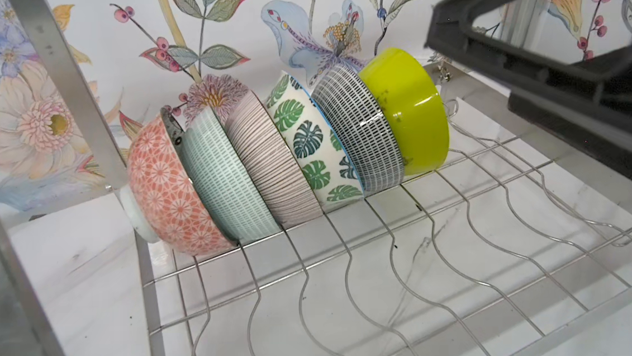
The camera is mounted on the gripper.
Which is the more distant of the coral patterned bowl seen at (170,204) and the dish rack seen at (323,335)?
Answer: the dish rack
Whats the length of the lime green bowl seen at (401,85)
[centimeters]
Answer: 10.2 centimetres
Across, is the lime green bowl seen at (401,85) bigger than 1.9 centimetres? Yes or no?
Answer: yes
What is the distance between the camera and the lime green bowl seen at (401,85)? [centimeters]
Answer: 29.8 centimetres
